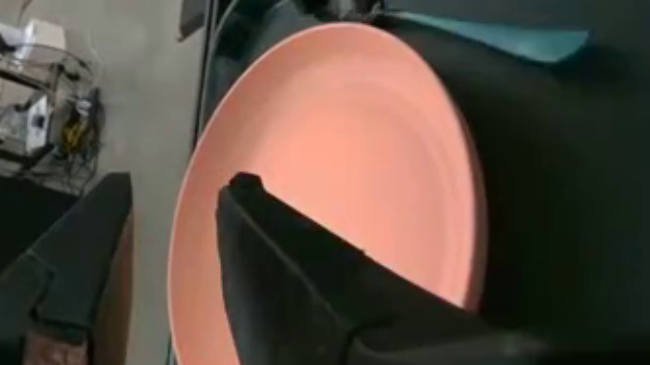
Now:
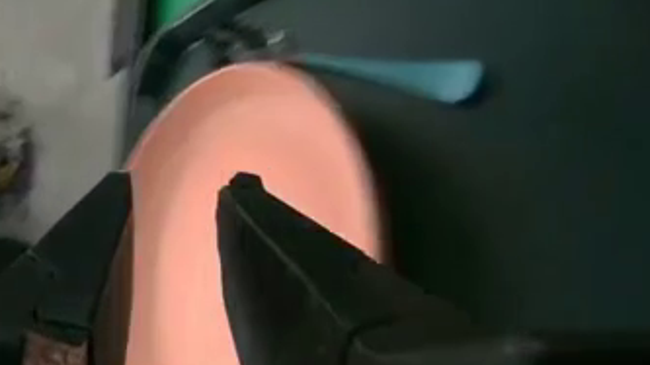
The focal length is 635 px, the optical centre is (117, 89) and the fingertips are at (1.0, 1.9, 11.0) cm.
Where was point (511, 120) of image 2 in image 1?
[632, 90]
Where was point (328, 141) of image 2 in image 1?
[423, 106]
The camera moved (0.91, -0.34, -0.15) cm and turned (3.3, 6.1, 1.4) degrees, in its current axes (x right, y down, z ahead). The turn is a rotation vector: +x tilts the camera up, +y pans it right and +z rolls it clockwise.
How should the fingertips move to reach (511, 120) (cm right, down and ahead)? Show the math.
Same point in image 1: (632, 90)
Lens distortion: small, but the shift is too small to rely on once the turn is undone
Depth by eye ≈ 28.2 cm
Right of the camera ≈ 17.7 cm
Down from the camera ≈ 1.4 cm
Offset = (right, down, depth) - fingertips = (17.7, 1.4, 28.2) - (1.0, 1.9, 11.0) = (16.7, -0.5, 17.2) cm
If I closed now, would that point be between the fingertips? no
